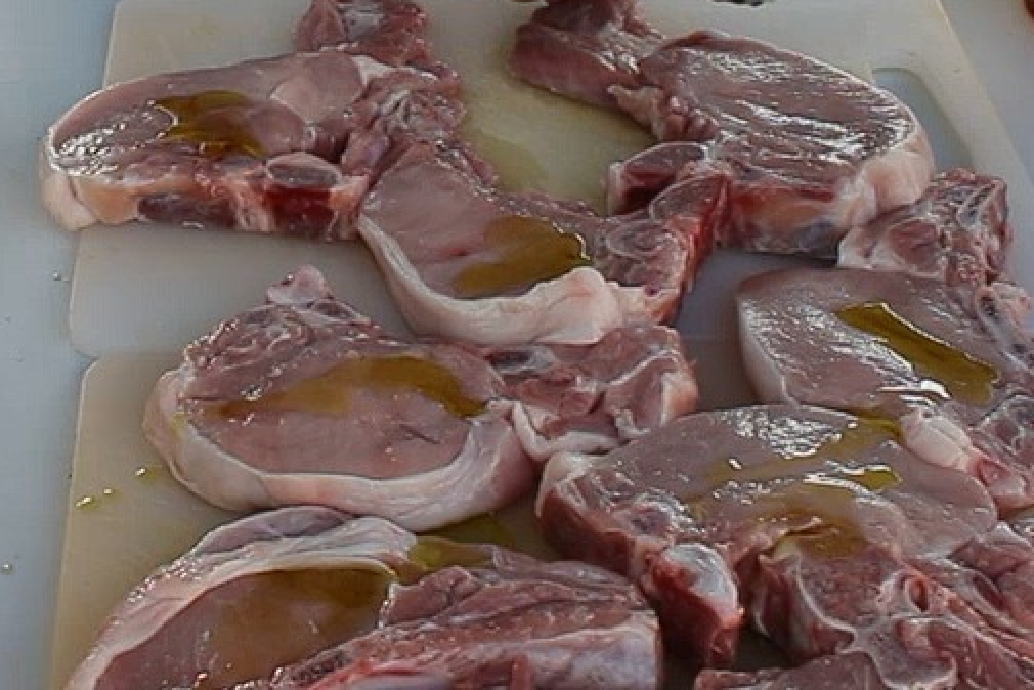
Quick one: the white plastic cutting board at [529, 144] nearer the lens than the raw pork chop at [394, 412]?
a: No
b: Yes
a: No
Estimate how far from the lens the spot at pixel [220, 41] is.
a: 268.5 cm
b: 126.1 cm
b: 126.1 cm
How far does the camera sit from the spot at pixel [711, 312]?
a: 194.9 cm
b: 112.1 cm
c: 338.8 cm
b: 112.1 cm
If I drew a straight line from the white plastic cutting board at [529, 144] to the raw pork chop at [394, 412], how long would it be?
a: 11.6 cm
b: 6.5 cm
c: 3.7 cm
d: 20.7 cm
d: 20.7 cm
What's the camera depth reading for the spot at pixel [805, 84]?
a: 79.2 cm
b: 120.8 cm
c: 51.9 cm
b: 120.8 cm
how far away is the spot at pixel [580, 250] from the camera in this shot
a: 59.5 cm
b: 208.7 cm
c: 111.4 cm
c: 111.4 cm
